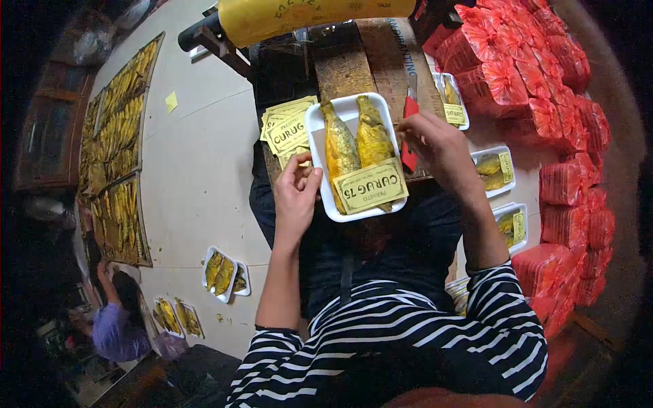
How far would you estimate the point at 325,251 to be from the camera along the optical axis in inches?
17.76

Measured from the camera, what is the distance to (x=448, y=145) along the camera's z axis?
20.0 centimetres

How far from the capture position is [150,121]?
2.033 feet

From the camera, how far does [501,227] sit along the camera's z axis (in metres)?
0.485

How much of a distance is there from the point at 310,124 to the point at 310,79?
4.76 inches

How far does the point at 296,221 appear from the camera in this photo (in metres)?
0.284

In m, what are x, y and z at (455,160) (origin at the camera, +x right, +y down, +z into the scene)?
(0.140, -0.055, 0.205)

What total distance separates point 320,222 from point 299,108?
0.792 feet

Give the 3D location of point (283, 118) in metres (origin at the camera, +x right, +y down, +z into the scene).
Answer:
(-0.091, -0.166, 0.354)

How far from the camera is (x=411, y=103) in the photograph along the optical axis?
1.052 feet

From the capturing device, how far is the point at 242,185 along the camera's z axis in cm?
60.9

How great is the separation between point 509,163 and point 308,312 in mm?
770

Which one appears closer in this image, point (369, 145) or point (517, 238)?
point (369, 145)

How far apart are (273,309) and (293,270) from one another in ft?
0.248

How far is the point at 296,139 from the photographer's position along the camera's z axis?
359mm

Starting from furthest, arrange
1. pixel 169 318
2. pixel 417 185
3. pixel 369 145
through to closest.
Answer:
1. pixel 169 318
2. pixel 417 185
3. pixel 369 145

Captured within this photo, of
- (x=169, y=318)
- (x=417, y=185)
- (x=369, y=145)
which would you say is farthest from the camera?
(x=169, y=318)

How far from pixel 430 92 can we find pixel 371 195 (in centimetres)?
24.5

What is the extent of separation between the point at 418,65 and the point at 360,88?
15.0 cm

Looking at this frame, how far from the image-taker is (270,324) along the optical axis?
0.298 m

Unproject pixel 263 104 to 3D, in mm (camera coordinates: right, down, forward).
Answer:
(-134, -199, 352)

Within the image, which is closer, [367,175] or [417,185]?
[367,175]
